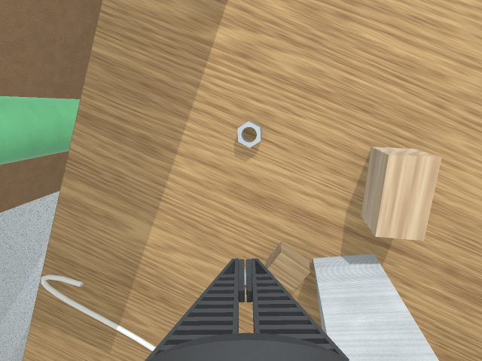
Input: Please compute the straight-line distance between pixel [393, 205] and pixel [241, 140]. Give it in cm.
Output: Roughly 12.6 cm
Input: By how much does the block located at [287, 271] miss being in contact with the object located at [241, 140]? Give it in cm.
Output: Roughly 9.5 cm
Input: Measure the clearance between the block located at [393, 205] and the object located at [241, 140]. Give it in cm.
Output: Roughly 9.1 cm
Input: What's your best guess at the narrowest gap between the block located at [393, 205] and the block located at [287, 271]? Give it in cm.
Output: Roughly 6.4 cm
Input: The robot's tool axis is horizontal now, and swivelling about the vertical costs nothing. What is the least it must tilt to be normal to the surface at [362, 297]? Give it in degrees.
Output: Roughly 0 degrees
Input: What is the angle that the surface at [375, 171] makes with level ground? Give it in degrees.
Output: Roughly 90 degrees
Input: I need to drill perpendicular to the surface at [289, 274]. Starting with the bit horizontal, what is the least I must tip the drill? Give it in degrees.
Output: Roughly 90 degrees
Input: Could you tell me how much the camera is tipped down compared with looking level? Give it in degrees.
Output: Roughly 73 degrees
